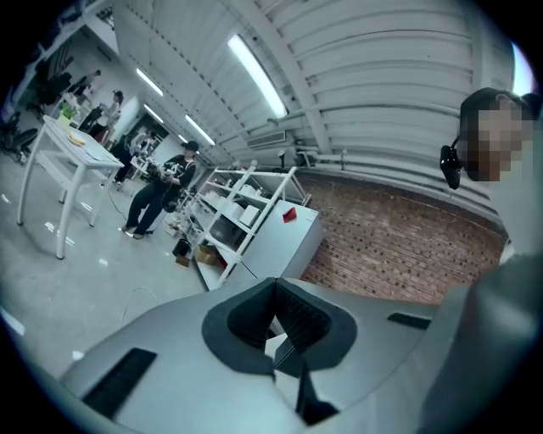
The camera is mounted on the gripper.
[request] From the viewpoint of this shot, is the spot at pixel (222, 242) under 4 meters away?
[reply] Yes
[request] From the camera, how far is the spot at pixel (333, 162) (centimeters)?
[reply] 186.4 centimeters
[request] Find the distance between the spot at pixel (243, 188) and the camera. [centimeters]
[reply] 211.9 centimeters
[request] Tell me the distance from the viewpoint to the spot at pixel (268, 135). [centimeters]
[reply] 230.1 centimeters
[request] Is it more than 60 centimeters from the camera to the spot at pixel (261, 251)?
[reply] Yes
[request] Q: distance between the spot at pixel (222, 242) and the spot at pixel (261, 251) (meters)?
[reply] 0.976 meters
